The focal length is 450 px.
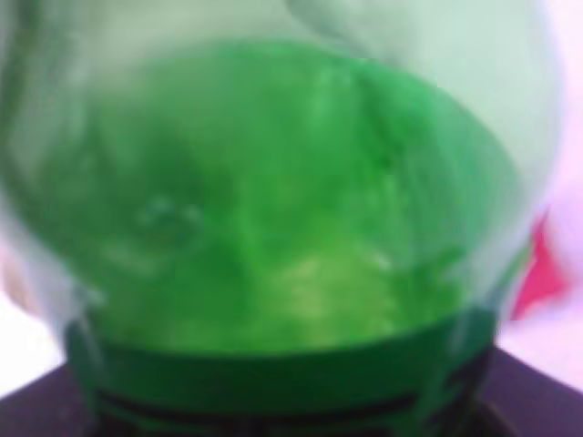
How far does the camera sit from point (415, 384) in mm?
80

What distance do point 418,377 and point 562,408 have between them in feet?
0.079

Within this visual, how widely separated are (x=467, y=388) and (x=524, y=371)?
1.1 cm

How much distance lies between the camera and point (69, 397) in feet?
0.213

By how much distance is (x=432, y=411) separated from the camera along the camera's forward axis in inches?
2.75

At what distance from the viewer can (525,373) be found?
69 millimetres

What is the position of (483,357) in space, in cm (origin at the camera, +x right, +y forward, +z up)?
(3.2, 7.7, -2.7)

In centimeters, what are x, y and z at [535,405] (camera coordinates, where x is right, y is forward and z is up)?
(3.2, 6.0, -2.7)

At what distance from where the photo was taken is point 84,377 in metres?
0.071

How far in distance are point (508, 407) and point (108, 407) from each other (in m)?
0.054

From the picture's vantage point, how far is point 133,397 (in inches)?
2.68

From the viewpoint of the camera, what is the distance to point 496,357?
0.246 ft

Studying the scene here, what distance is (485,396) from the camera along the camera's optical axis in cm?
6.3

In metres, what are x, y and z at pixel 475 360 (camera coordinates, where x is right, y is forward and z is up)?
(0.030, 0.075, -0.026)

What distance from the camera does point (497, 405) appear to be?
0.198ft
